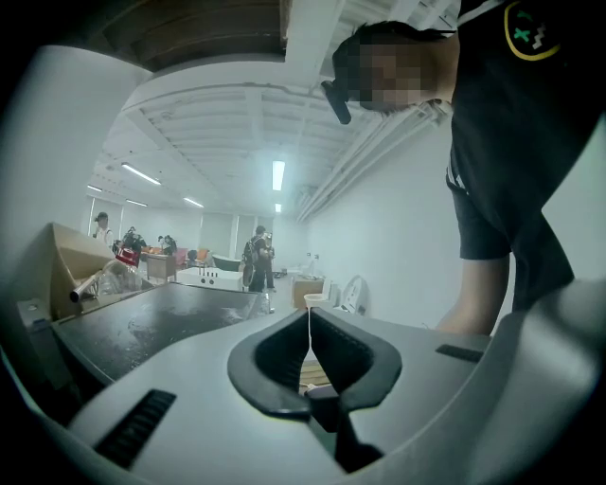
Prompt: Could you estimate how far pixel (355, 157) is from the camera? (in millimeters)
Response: approx. 1718 millimeters

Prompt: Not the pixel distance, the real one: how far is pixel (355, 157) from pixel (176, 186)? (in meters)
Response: approx. 4.87 meters

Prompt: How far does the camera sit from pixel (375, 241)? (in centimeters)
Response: approx. 186 centimeters

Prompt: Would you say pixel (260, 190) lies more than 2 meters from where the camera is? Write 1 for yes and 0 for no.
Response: 1

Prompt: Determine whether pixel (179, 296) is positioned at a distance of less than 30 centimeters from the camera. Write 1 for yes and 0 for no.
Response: 0

